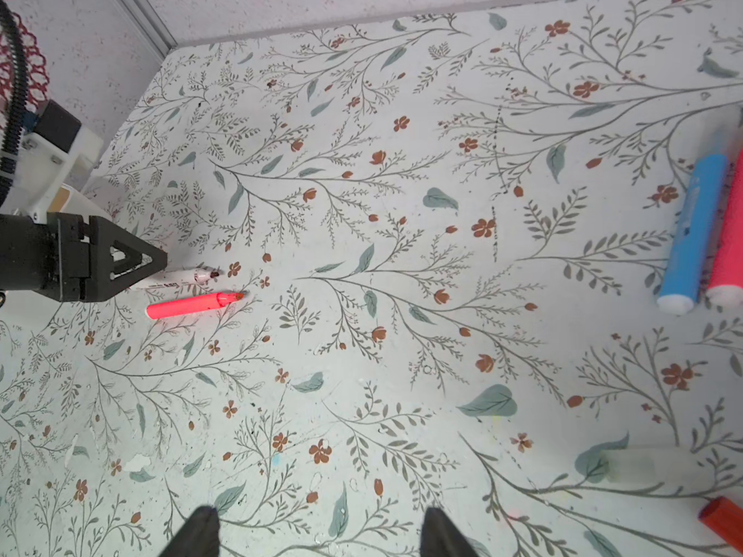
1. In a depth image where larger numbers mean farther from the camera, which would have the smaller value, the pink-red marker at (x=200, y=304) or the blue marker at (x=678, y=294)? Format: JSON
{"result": "the blue marker"}
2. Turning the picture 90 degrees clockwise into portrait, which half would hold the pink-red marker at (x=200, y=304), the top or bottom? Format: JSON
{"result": "top"}
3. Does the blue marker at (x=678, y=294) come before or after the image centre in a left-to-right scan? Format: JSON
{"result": "after"}
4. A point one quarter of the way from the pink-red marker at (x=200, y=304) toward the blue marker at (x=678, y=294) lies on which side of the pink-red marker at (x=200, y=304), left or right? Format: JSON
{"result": "right"}
